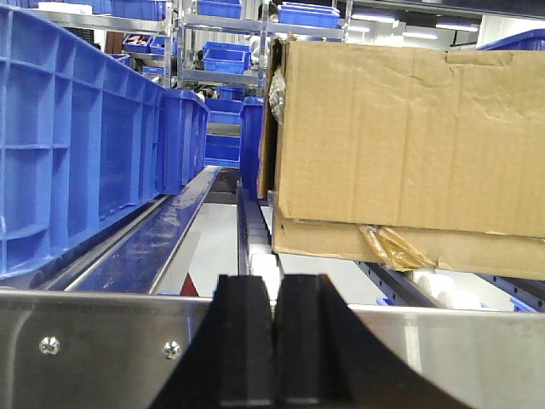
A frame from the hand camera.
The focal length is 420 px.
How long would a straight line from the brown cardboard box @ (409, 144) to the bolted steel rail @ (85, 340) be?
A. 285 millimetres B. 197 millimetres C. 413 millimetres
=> A
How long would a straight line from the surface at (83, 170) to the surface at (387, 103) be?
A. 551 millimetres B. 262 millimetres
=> B
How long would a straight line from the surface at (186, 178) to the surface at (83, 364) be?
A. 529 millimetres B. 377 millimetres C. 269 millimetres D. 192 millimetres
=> A
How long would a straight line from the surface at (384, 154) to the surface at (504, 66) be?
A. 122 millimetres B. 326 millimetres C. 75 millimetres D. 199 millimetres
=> A
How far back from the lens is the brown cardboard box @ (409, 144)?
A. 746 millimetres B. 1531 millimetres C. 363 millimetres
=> C
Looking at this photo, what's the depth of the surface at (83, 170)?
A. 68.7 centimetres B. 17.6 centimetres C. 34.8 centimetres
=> C
